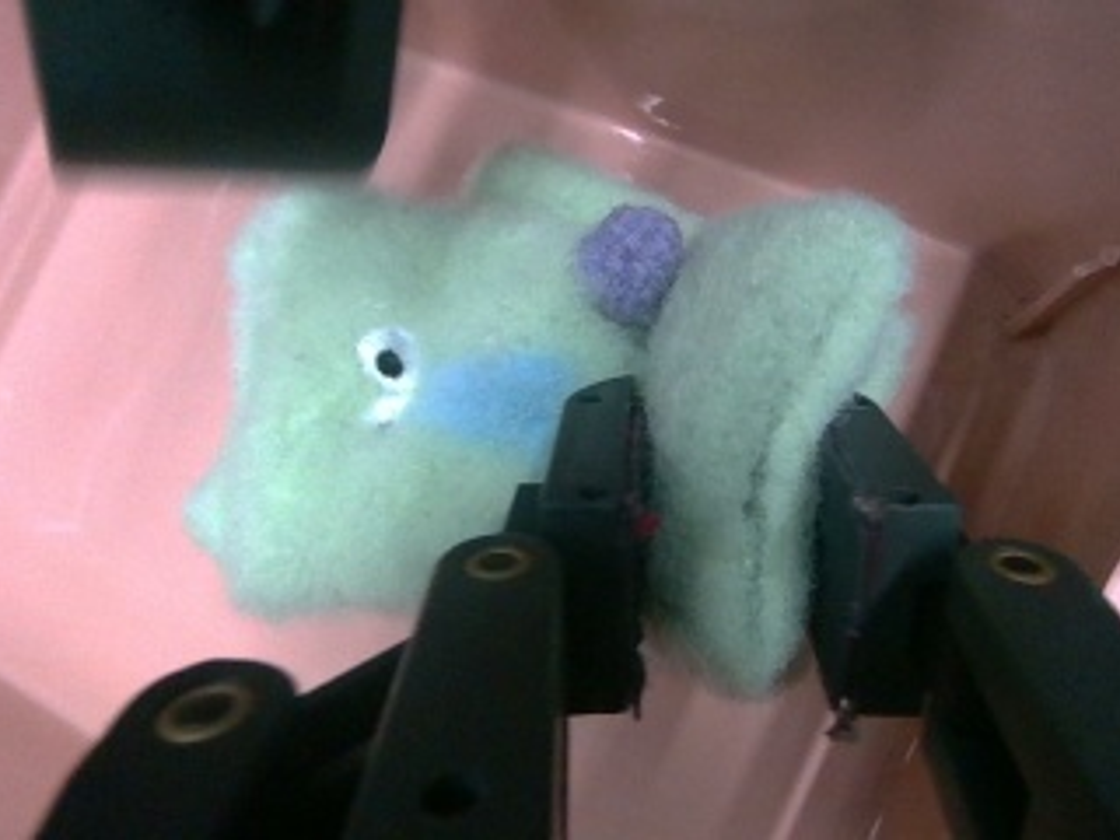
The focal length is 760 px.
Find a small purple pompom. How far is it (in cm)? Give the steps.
Location: (631, 253)
Edges: (603, 310), (653, 210)
Size in the image = √((653 - 603)² + (310 - 210)²) = 112 px
True size ≈ 1.4 cm
Distance from the camera = focal length · true size / size in the image = 760 · 1.4 / 112 = 9.5 cm
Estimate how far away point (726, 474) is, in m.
0.087
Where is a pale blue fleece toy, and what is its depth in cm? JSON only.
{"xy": [428, 316], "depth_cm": 10.0}
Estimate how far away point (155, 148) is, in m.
0.056
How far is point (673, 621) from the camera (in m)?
0.091
